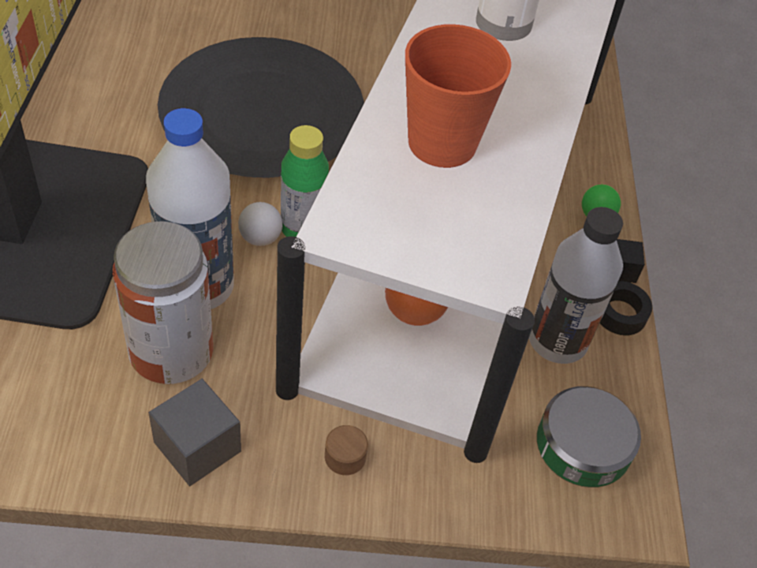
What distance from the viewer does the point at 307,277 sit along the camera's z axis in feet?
3.243

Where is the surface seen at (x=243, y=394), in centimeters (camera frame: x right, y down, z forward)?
(-12.0, 9.7, 90.2)

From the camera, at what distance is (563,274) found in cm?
86.7

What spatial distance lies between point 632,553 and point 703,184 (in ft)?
4.690

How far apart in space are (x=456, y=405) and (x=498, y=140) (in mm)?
235

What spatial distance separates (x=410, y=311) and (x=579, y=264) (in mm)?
156

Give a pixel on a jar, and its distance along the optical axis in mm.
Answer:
(164, 301), 805 mm

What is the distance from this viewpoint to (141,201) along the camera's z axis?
1.030 m

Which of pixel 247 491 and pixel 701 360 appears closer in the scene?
pixel 247 491

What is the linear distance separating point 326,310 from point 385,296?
0.192 ft

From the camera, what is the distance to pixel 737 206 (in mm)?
2091

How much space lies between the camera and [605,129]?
115.5 centimetres

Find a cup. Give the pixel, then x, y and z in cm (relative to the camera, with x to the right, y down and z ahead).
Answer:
(445, 113), at (5.0, -12.7, 75.9)

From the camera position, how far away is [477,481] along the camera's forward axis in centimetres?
86.9

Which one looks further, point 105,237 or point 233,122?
point 233,122

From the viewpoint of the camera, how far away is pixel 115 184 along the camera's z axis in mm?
1028

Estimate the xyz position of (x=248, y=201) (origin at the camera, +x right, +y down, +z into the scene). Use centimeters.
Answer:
(-13.3, -8.4, 104.2)

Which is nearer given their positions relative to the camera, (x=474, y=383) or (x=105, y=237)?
(x=474, y=383)

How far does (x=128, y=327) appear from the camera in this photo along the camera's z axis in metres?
0.848
